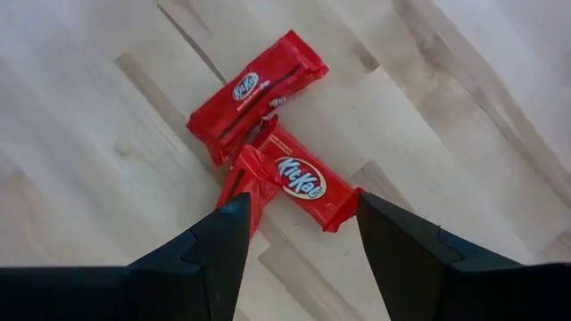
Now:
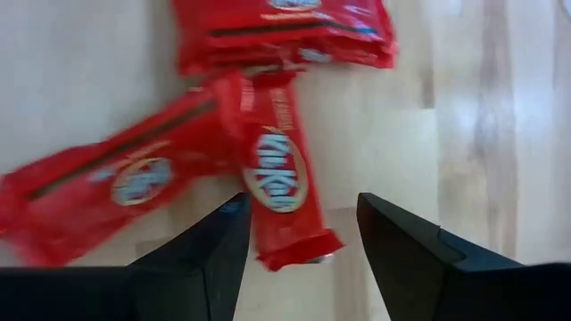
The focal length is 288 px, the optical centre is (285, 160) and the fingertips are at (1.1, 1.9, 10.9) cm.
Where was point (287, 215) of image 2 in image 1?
[323, 197]
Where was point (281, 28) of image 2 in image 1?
[250, 107]
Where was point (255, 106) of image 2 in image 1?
[265, 152]
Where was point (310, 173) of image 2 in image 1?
[321, 166]
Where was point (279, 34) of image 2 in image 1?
[251, 111]
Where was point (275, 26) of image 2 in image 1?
[246, 109]
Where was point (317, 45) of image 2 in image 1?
[274, 100]
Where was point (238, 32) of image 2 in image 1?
[232, 127]
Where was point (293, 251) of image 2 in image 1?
[339, 215]
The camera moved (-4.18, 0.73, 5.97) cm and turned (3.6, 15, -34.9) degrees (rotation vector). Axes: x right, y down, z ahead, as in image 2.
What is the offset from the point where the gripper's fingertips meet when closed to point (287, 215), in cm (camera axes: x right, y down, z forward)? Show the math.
In image 1: (323, 197)
Lens distortion: small
With the camera's turn undone = (323, 197) rotated by (-3.6, -15, 34.9) degrees = (218, 208)
Parallax in x = 218 - 287 = -69 px
Pixels from centre = 218 - 285 = -67 px
Depth = (focal length * move right - pixels from centre * move ahead) / parallax = (288 * (-4.18) - (-67) * 5.97) / (-69) = (-1203.84 - (-399.99)) / (-69) = -803.85 / (-69) = 11.7 cm
Right of the camera = (x - centre x) * depth / focal length = (287 - 285) * 11.7 / 288 = 0.1 cm
Down from the camera = (y - centre y) * depth / focal length = (215 - 160) * 11.7 / 288 = 2.2 cm
Offset = (right, down, depth) - fingertips = (0.1, 2.2, 11.7) - (1.1, 1.9, 10.9) = (-1.0, 0.3, 0.8) cm
Would the fingertips close on that exact spot? maybe
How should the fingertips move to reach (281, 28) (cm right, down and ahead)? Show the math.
In image 1: (250, 107)
Lens distortion: small
With the camera's turn undone = (250, 107) rotated by (-3.6, -15, 34.9) degrees = (209, 89)
Parallax in x = 209 - 281 = -72 px
Pixels from centre = 209 - 285 = -76 px
Depth = (focal length * move right - pixels from centre * move ahead) / parallax = (288 * (-4.18) - (-76) * 5.97) / (-72) = (-1203.84 - (-453.72)) / (-72) = -750.12 / (-72) = 10.4 cm
Right of the camera = (x - centre x) * depth / focal length = (281 - 285) * 10.4 / 288 = -0.1 cm
Down from the camera = (y - centre y) * depth / focal length = (28 - 160) * 10.4 / 288 = -4.8 cm
Offset = (right, down, depth) - fingertips = (-0.1, -4.8, 10.4) - (1.1, 1.9, 10.9) = (-1.2, -6.7, -0.5) cm
Would the fingertips close on that exact spot? no
